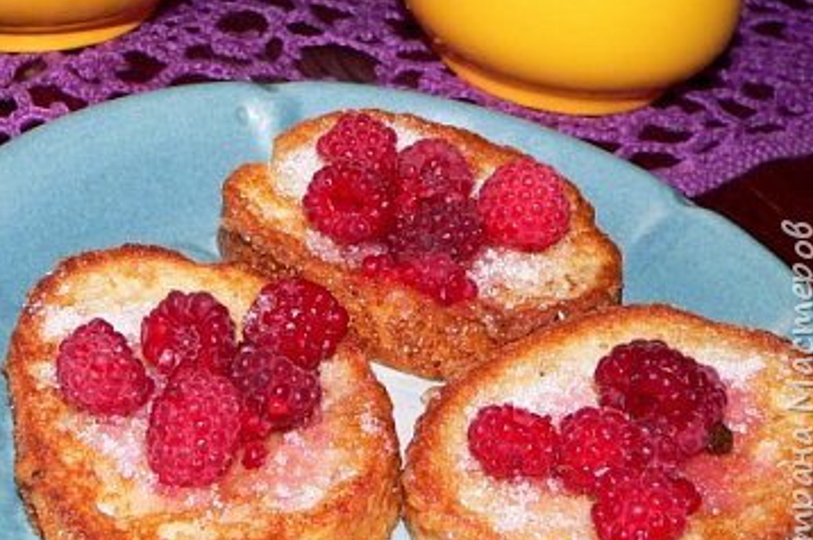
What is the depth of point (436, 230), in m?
0.25
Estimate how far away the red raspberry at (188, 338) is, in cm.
21.9
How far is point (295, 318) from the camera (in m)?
0.22
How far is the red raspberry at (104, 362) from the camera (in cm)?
21.2
